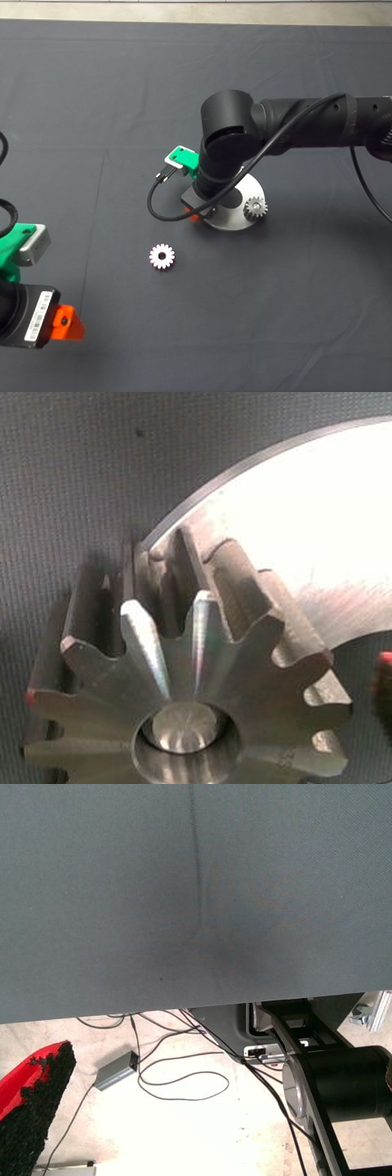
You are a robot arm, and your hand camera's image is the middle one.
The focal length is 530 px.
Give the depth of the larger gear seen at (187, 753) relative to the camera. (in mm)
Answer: 92
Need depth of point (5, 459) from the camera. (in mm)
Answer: 96
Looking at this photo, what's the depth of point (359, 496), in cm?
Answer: 10
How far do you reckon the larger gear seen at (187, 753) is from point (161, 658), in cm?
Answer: 2
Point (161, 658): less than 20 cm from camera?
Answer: Yes.
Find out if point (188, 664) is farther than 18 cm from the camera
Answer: No.
